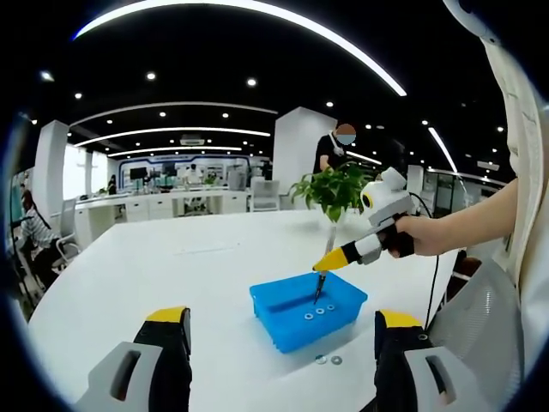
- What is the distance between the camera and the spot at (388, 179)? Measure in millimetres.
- 237 mm.
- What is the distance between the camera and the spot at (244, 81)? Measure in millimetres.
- 2259 mm.
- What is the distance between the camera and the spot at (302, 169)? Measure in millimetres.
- 3172 mm.
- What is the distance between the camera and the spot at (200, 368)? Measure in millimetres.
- 160 mm.
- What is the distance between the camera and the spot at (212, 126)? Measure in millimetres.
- 4234 mm.
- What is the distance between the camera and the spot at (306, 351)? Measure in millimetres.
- 212 mm.
